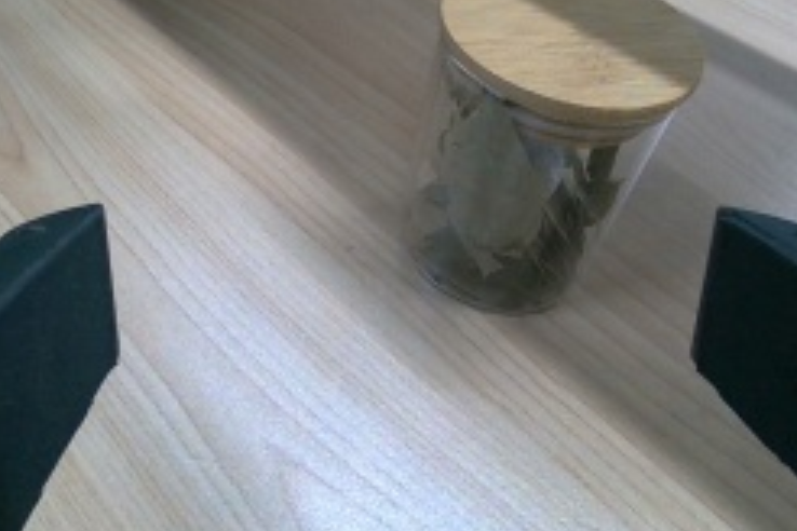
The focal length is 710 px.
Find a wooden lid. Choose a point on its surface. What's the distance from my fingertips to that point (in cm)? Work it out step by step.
Where the fingertips would meet: pixel (397, 240), depth ~ 11.2 cm
Wooden lid: pixel (568, 40), depth ~ 17.5 cm
Ahead = object depth - fingertip depth = 17.5 - 11.2 = 6.3 cm
Right of the fingertips ~ 4.8 cm
Down from the fingertips ~ -4.6 cm
Straight-line distance = sqrt(ahead**2 + right**2 + down**2) = sqrt(6.3**2 + 4.8**2 + (-4.6)**2) = 9.2 cm
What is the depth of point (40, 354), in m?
0.076
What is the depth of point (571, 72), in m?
0.166
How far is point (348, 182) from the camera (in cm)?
25.4
